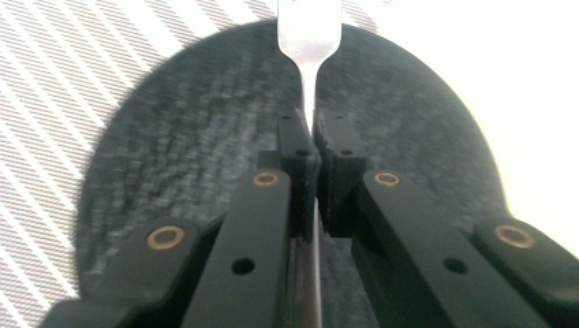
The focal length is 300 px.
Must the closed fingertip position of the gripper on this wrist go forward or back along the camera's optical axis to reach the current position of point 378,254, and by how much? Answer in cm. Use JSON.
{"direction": "back", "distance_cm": 3.7}

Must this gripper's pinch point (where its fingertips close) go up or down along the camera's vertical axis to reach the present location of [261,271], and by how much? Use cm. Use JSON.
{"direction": "down", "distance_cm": 2.4}

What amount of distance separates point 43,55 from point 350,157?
183 mm

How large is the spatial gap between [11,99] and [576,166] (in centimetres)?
32.5

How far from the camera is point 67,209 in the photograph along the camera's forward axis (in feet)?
0.505

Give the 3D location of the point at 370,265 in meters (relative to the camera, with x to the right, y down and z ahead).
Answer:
(0.021, 0.026, 0.076)

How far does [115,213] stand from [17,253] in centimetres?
6.2

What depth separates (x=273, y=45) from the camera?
153mm

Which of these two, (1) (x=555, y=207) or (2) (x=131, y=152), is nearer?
(2) (x=131, y=152)

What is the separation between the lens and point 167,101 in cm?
14.6

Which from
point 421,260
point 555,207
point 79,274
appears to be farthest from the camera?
point 555,207

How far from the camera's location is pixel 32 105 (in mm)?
159

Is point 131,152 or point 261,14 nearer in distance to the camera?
point 131,152

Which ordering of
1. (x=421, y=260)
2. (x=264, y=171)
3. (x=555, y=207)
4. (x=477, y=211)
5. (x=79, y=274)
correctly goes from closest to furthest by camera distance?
1. (x=421, y=260)
2. (x=264, y=171)
3. (x=79, y=274)
4. (x=477, y=211)
5. (x=555, y=207)

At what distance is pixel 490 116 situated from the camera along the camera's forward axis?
17.8cm

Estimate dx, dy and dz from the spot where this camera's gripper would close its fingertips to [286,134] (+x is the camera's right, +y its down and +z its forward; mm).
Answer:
(-6, -5, -11)

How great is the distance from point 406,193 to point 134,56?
165 mm

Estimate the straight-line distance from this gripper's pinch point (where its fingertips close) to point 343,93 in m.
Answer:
0.066

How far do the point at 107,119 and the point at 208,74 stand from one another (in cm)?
6.4

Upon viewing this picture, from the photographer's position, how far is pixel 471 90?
0.180m

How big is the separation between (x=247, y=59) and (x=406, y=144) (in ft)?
0.309

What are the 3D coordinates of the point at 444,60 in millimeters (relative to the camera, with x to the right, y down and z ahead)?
(95, -63, 180)

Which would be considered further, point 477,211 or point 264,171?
point 477,211

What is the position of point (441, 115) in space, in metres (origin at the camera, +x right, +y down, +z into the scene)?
(0.081, -0.026, 0.157)

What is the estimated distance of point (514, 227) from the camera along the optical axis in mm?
64

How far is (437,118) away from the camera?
15.7 cm

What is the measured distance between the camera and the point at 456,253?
0.182ft
